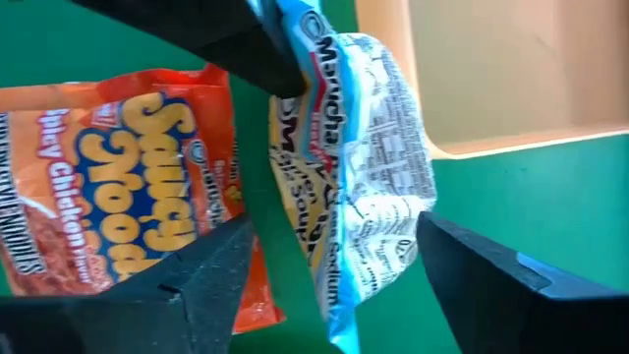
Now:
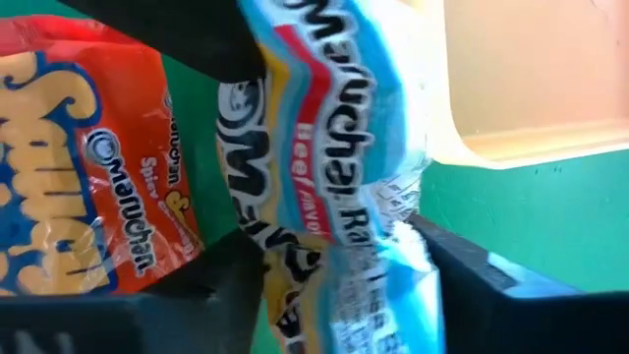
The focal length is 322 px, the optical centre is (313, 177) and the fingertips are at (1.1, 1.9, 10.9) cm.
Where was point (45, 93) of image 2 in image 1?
[166, 118]
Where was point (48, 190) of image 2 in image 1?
[165, 179]
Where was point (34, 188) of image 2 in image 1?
[156, 177]
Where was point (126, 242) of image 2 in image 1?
[208, 216]
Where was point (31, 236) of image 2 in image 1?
[153, 209]
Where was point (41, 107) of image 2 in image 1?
[164, 126]
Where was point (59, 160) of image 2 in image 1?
[172, 160]
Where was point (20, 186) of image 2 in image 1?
[148, 176]
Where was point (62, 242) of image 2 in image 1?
[171, 214]
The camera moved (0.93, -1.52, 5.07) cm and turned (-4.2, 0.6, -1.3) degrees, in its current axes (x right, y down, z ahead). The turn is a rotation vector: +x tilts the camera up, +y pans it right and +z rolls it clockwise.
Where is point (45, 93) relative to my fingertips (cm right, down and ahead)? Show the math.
Match in image 1: (166, 118)
Lens distortion: small
Without the rotation = (166, 118) rotated by (4.2, -0.6, 1.3) degrees = (161, 89)
Disparity in x = 161 - 45 = 116 px
Pixels from centre = 161 - 313 = -152 px
Depth = (focal length * move right - pixels from centre * move ahead) / disparity = (322 * 0.93 - (-152) * 5.07) / 116 = (299.46 - (-770.64)) / 116 = 1070.1 / 116 = 9.2 cm
Right of the camera = (x - centre x) * depth / focal length = (45 - 313) * 9.2 / 322 = -7.7 cm
Down from the camera = (y - centre y) * depth / focal length = (93 - 177) * 9.2 / 322 = -2.4 cm
From the fingertips = (right, down, depth) - fingertips = (-7.7, -2.4, 9.2) - (1.1, 1.9, 10.9) = (-8.8, -4.3, -1.7) cm
Is that point where the fingertips would close? no
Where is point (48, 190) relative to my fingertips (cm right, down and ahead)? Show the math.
Match in image 1: (165, 179)
Lens distortion: small
Without the rotation = (165, 179) rotated by (4.2, -0.6, 1.3) degrees = (161, 152)
Disparity in x = 161 - 48 = 113 px
Pixels from centre = 161 - 313 = -152 px
Depth = (focal length * move right - pixels from centre * move ahead) / disparity = (322 * 0.93 - (-152) * 5.07) / 113 = (299.46 - (-770.64)) / 113 = 1070.1 / 113 = 9.5 cm
Right of the camera = (x - centre x) * depth / focal length = (48 - 313) * 9.5 / 322 = -7.8 cm
Down from the camera = (y - centre y) * depth / focal length = (190 - 177) * 9.5 / 322 = 0.4 cm
From the fingertips = (right, down, depth) - fingertips = (-7.8, 0.4, 9.5) - (1.1, 1.9, 10.9) = (-8.9, -1.5, -1.4) cm
Is that point where the fingertips would close? no
